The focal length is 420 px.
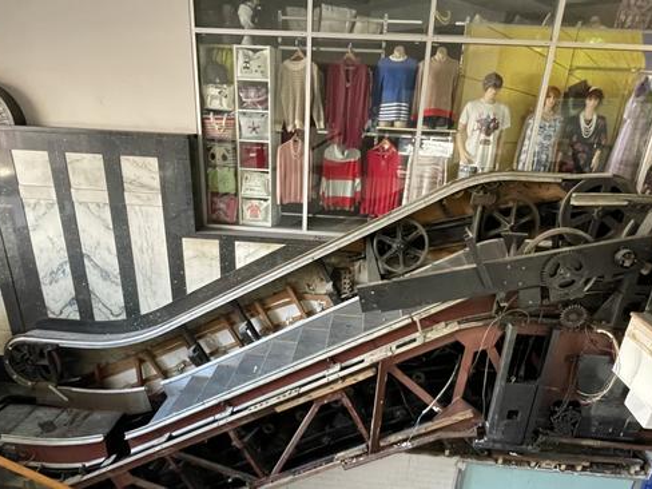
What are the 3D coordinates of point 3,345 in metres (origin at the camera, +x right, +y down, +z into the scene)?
(-3.73, 1.17, 4.87)

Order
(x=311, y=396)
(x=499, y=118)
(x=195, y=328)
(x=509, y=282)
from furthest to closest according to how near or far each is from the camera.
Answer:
1. (x=195, y=328)
2. (x=499, y=118)
3. (x=311, y=396)
4. (x=509, y=282)

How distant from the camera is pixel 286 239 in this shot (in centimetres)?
407

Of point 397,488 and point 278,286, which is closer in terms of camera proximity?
point 397,488

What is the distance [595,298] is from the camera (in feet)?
8.56

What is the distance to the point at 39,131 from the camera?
3976 mm

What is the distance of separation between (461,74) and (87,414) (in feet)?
16.1

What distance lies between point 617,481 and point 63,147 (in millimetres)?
5658

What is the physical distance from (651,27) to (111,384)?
6.28 metres

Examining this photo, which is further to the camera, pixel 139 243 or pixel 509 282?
pixel 139 243

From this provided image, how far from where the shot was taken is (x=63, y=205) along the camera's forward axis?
4.21 meters

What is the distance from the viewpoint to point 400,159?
3977 mm

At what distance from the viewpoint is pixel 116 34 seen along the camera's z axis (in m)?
3.78

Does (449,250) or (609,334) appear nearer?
(609,334)

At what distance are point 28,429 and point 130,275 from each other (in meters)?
1.74

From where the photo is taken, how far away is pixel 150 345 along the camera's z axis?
4549mm

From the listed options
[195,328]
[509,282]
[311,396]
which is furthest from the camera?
[195,328]

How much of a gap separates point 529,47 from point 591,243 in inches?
81.2

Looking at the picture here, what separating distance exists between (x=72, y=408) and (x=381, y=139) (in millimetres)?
4319

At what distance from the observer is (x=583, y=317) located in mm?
2545

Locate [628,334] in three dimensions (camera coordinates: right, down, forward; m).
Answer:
(1.83, 0.54, 2.50)

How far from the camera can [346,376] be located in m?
3.01

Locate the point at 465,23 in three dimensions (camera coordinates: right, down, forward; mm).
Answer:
(1204, -1904, 3576)
